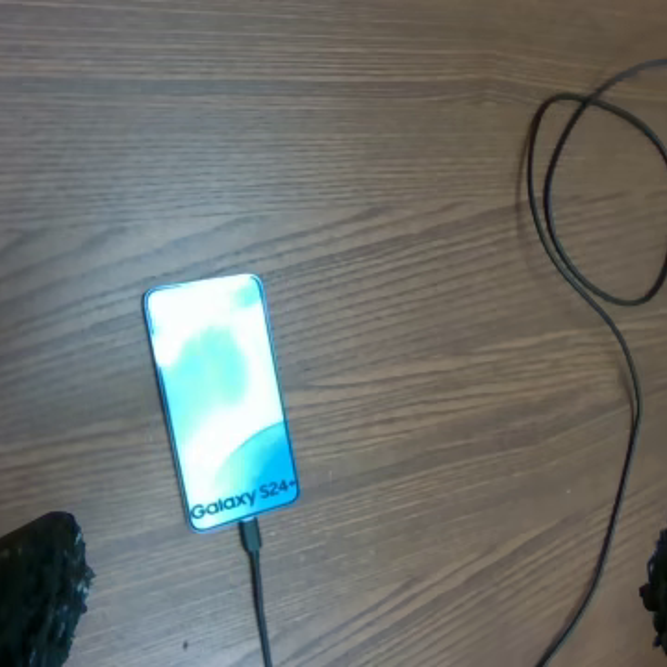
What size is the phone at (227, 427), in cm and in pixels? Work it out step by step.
Real size ≈ 15.7 cm
Opposite edges: (200, 281), (244, 518)
Size in pixels = √((244 − 200)² + (518 − 281)²) = 241 px
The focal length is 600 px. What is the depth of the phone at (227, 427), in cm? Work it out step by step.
Distance from the camera = focal length × real size ÷ size in pixels = 600 × 15.7 ÷ 241 = 39.1 cm
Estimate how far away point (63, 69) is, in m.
0.36
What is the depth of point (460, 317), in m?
0.49
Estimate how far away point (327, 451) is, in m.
0.43
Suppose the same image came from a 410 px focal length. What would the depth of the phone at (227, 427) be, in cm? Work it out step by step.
Distance from the camera = focal length × real size ÷ size in pixels = 410 × 15.7 ÷ 241 = 26.7 cm
